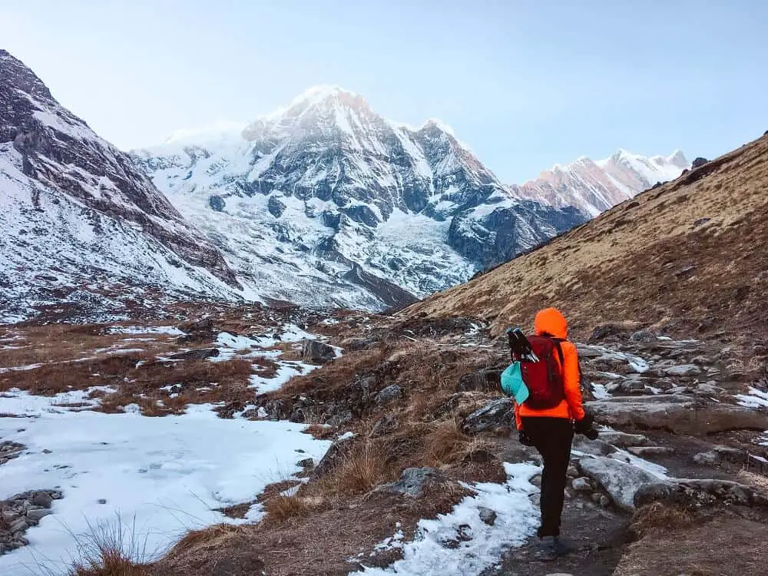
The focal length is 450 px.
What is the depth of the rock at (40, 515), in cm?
703.9
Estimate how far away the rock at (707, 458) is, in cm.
661.7
